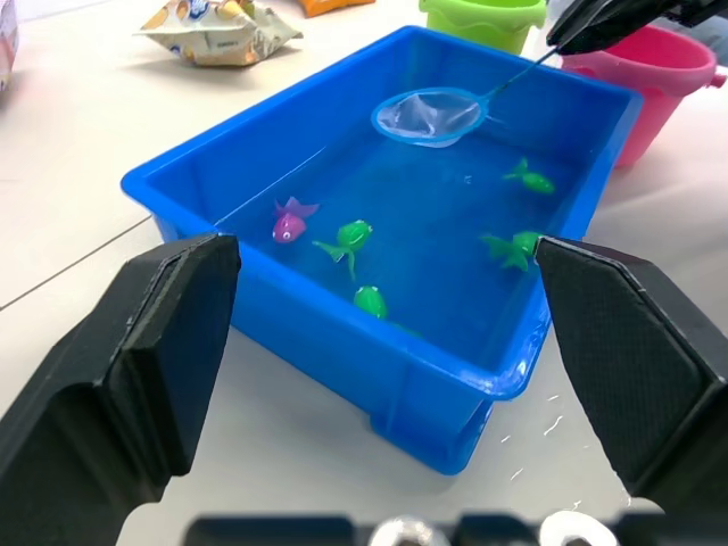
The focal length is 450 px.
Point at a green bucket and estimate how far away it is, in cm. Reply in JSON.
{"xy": [494, 23], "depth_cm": 33.2}
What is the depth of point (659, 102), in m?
0.307
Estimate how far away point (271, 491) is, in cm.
17.4
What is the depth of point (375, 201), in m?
0.290
